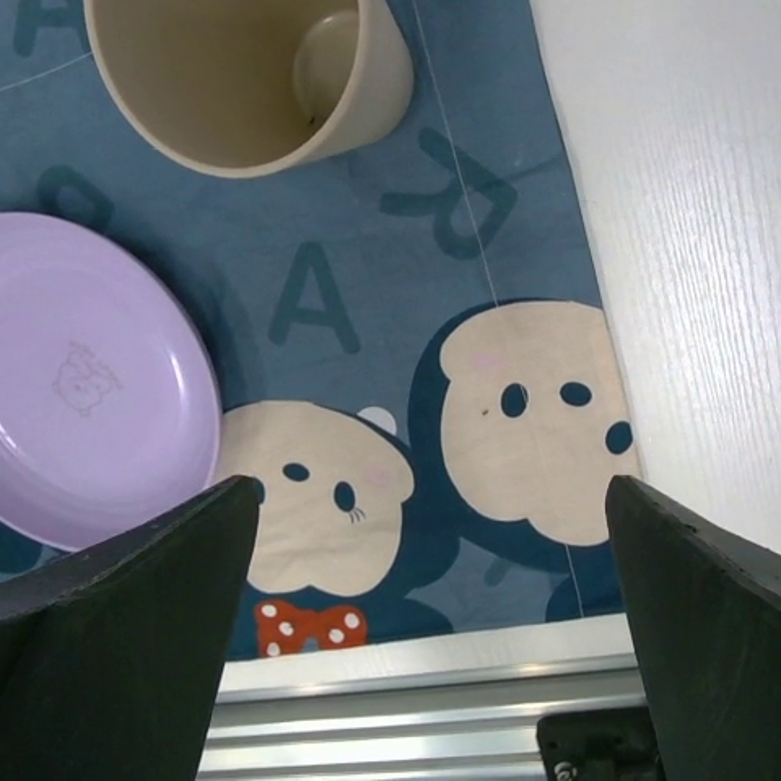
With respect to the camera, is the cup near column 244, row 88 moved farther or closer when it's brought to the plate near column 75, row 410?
farther

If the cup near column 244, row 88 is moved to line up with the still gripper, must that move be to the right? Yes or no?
yes

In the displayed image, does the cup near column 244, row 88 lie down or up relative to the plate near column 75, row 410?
up

